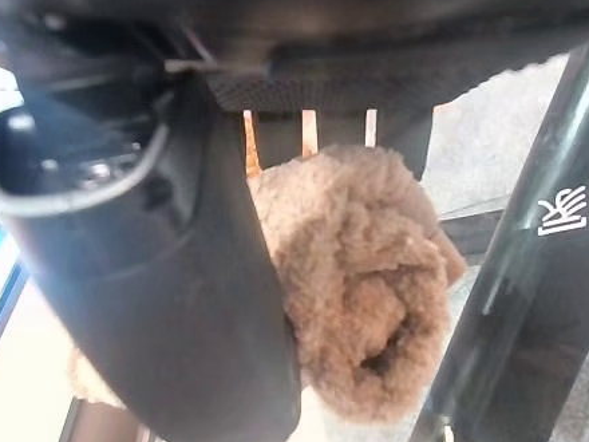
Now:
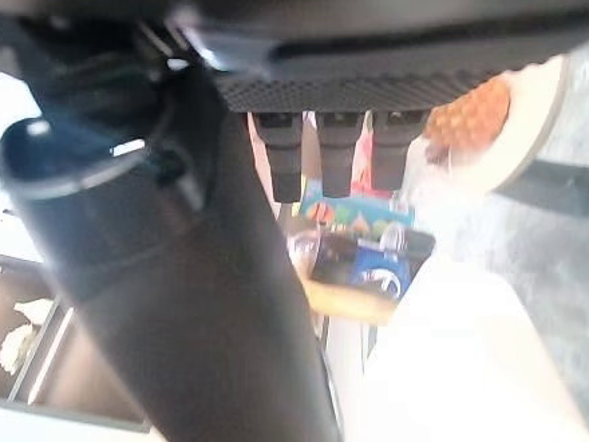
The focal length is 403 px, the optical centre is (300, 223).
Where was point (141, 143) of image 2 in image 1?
moved
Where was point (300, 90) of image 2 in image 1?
on the gripper
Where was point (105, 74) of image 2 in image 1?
on the gripper
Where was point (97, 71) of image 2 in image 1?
on the gripper
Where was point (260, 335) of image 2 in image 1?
on the gripper
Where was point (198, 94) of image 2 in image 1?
on the gripper
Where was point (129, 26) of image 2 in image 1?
on the gripper
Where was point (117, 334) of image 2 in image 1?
on the gripper
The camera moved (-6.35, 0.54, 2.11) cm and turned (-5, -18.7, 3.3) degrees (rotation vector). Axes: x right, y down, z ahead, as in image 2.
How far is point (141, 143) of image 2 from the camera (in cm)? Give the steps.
Same point in image 1: it moved, so can't triangulate
Depth by eye: about 5.1 cm
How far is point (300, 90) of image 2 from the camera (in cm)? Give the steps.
Same point in image 1: it moves with the camera, so can't triangulate
Depth by eye: about 7.2 cm
